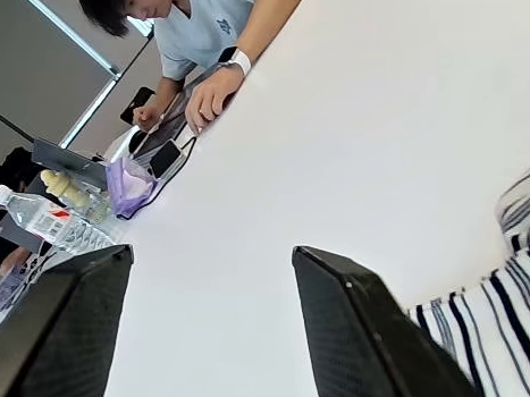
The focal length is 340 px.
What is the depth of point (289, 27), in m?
0.640
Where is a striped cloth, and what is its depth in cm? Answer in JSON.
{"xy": [511, 329], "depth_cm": 13.7}
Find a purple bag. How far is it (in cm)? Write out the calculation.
Pixel: (131, 184)
Edges: (110, 201), (143, 168)
Size in pixels = sqrt((143 - 110)^2 + (201 - 168)^2) = 47 px
Actual size: about 9.9 cm
Depth = focal length * actual size / size in pixels = 340 * 9.9 / 47 = 71.6 cm
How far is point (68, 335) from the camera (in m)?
0.064
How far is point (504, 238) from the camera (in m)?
0.159
